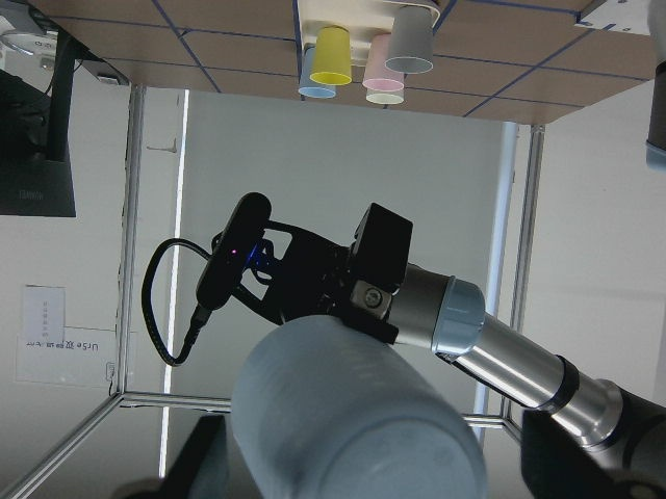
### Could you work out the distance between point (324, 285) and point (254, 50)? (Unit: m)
0.838 meters

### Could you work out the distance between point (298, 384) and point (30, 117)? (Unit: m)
1.278 meters

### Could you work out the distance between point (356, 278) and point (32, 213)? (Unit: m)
1.186 meters

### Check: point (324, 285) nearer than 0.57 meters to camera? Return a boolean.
true

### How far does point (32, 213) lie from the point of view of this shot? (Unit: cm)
116.1 centimeters

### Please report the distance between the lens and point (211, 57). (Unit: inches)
42.7 inches

